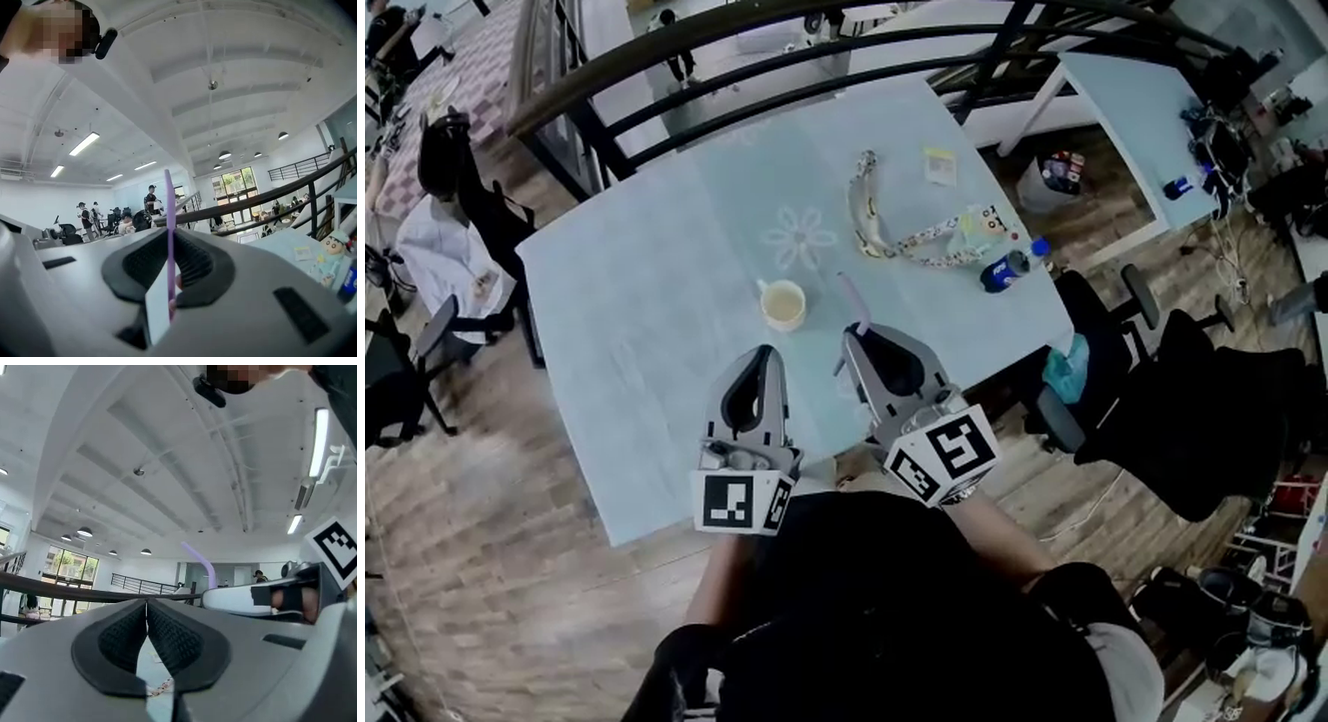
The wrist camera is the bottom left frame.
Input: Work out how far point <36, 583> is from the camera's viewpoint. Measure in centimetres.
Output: 41.2 cm
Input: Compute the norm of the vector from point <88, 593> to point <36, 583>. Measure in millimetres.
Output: 315 mm
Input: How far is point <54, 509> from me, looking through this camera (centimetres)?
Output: 388.2 cm
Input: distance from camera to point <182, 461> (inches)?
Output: 98.7 in
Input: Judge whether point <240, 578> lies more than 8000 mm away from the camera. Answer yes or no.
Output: No
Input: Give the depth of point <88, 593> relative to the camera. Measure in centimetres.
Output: 66.4 cm
